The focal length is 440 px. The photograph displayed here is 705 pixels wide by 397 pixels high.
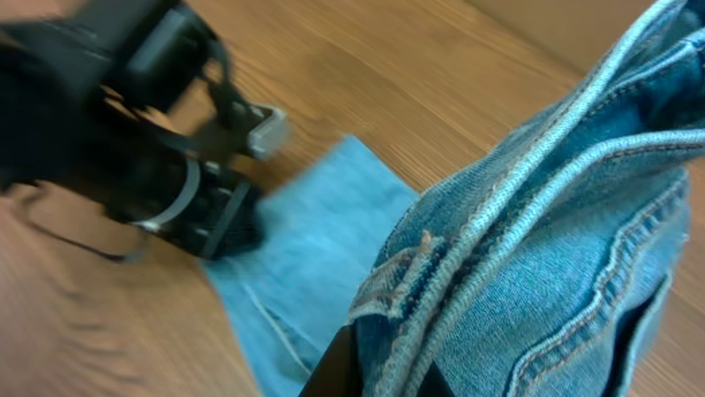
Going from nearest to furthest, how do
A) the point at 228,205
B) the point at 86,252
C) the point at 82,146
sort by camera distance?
the point at 82,146, the point at 228,205, the point at 86,252

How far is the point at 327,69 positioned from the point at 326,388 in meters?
0.47

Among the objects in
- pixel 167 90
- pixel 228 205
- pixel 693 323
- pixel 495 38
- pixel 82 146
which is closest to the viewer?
pixel 82 146

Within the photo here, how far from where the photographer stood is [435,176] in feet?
1.44

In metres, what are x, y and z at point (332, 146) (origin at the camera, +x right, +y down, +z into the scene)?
(-0.020, -0.055, 0.459)

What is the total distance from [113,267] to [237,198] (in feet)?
0.59

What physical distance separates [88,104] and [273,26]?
0.36m

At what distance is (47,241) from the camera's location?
430 mm

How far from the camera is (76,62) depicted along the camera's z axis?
0.22 metres

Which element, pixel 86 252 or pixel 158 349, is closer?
pixel 158 349

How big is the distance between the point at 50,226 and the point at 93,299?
0.09 m

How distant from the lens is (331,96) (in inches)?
19.24

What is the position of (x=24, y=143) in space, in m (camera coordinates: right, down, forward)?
(-0.145, -0.025, 0.200)

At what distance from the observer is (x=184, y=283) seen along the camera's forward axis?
403mm

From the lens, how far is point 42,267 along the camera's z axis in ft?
1.37

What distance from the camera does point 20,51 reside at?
0.19 m

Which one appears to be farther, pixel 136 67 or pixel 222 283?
pixel 222 283

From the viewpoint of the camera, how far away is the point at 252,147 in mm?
342

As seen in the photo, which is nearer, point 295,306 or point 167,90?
point 167,90

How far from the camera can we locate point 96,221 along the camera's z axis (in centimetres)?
43.6

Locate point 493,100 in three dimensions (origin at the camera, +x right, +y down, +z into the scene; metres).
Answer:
(0.157, -0.109, 0.474)

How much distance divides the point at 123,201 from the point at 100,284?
7.03 inches

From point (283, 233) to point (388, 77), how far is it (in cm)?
21.7
